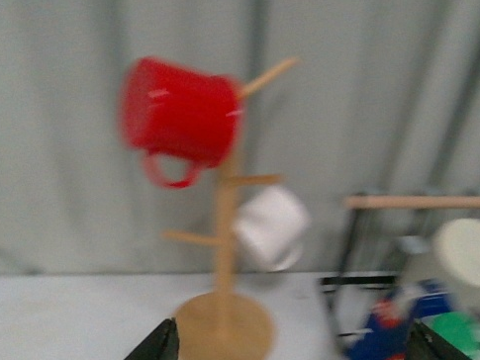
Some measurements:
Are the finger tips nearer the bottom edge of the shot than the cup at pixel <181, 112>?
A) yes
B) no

A) yes

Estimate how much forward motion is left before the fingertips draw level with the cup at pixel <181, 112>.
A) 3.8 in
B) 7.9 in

B) 7.9 in

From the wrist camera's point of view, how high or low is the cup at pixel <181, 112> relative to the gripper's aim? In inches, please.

Up by 0.4 in

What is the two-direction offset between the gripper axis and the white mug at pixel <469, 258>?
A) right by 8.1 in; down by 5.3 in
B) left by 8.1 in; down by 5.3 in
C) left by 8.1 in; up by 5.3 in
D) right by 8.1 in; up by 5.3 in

A) right by 8.1 in; down by 5.3 in

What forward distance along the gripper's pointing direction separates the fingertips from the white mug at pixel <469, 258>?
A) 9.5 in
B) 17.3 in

A) 9.5 in

